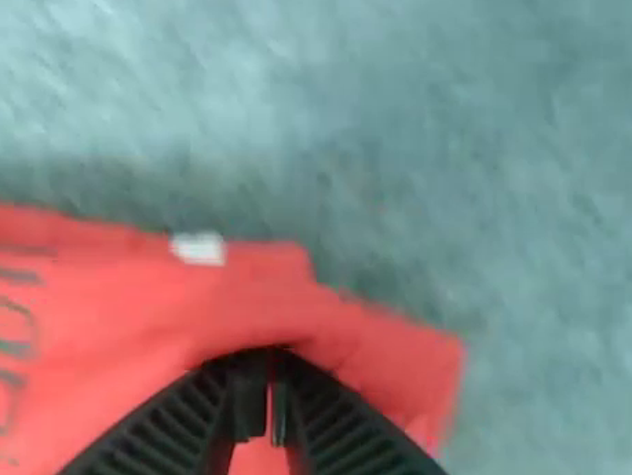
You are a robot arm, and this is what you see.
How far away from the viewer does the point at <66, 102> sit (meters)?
I'd say 0.140 m.
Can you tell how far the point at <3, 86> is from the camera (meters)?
Estimated at 0.139 m.
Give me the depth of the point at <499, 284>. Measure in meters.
About 0.151 m.
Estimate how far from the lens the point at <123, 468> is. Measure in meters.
Roughly 0.091 m.
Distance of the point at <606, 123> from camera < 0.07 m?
nope
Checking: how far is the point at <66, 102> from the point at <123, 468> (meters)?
Best guess: 0.085 m.
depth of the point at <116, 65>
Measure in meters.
Its depth is about 0.138 m.
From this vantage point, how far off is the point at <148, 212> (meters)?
It's roughly 0.145 m from the lens.
